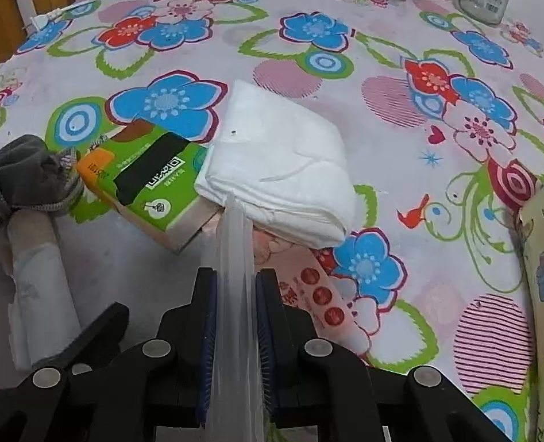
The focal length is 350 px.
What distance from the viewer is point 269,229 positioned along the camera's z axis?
150 mm

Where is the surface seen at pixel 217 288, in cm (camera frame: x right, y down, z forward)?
(-1.8, 2.3, 11.8)

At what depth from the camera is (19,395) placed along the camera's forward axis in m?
0.055

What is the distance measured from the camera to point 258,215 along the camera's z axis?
0.141 metres

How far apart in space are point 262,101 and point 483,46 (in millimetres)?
345

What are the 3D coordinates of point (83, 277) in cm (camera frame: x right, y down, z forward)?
(-9.3, 3.0, 15.8)

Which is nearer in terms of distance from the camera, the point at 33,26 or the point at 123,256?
the point at 123,256

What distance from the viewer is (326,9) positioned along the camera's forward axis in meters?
0.343

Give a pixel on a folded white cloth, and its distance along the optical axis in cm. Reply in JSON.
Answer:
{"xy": [284, 165], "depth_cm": 15.5}

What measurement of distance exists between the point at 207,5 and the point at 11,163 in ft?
0.941

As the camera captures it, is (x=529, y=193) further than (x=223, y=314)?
Yes

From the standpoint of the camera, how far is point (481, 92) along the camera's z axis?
276 millimetres

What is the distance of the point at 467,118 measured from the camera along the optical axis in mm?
249

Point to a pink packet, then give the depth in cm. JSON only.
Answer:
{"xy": [318, 298], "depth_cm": 15.1}

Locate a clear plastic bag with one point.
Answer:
[235,372]

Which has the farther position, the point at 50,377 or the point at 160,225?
the point at 160,225

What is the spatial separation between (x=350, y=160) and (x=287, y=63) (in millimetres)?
113

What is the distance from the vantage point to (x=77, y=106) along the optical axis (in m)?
0.227

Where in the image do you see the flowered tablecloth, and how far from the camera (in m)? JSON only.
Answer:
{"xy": [410, 119], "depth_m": 0.240}

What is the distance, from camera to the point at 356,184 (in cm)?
20.3
